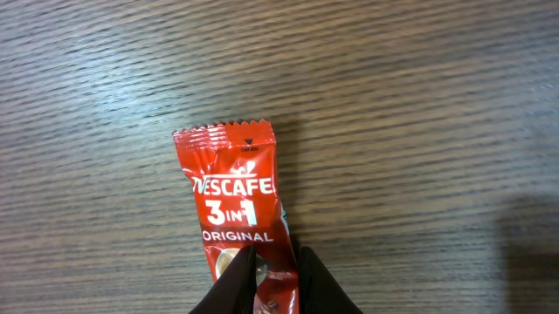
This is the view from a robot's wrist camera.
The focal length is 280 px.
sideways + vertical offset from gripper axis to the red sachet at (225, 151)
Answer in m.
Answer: You'd move 0.015 meters left and 0.036 meters up.
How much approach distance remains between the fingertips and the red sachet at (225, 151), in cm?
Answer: 0.8 centimeters ahead.
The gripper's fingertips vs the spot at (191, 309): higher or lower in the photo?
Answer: The gripper's fingertips are higher in the photo.
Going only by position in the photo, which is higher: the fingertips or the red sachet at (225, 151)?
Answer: In the photo, the red sachet at (225, 151) appears higher than the fingertips.
